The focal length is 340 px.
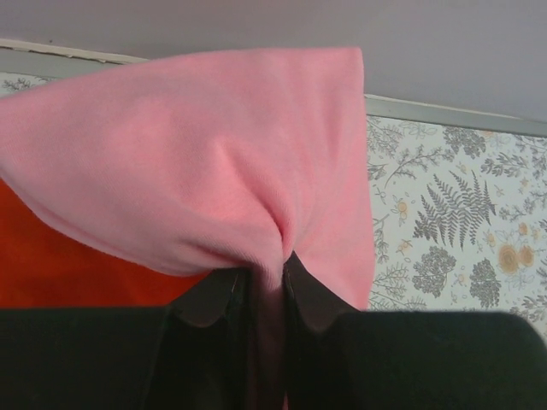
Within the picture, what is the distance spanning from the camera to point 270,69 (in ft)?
0.540

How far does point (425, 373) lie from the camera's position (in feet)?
0.099

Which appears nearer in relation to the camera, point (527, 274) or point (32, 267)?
point (32, 267)

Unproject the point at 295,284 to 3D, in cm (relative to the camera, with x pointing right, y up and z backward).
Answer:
(0.8, -2.1, -9.4)

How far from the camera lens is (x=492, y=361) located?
3.1 centimetres

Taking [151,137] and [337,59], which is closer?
[151,137]

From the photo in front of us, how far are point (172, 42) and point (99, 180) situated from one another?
0.219 metres

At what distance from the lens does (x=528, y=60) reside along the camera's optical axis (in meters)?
0.340

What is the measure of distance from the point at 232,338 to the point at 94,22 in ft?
0.922

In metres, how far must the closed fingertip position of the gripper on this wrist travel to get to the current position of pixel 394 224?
0.274

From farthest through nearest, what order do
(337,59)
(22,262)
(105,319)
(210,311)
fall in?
(22,262) → (337,59) → (210,311) → (105,319)

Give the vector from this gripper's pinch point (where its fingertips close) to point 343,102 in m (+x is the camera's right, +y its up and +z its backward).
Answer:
(0.042, 0.074, -0.027)

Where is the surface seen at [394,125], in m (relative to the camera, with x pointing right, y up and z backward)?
(0.153, 0.099, -0.401)

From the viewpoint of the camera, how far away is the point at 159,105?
12.9cm

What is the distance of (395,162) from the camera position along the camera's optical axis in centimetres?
39.4

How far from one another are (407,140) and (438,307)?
0.201 meters

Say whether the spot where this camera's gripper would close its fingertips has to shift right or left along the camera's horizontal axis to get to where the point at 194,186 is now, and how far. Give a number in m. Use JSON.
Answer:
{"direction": "left", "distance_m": 0.024}

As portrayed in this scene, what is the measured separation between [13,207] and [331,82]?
0.215m

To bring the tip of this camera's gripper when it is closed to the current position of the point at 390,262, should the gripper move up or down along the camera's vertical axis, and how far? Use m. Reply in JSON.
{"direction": "down", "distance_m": 0.043}

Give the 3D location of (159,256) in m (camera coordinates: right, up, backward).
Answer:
(-0.036, -0.016, -0.114)

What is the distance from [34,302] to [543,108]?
0.644 meters

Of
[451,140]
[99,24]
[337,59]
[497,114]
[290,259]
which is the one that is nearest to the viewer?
[290,259]

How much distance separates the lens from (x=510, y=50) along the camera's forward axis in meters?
0.320

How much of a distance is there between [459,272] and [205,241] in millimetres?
403

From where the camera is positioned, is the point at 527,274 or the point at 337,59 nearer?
the point at 337,59

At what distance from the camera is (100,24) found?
25.7 cm

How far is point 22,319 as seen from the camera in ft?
0.110
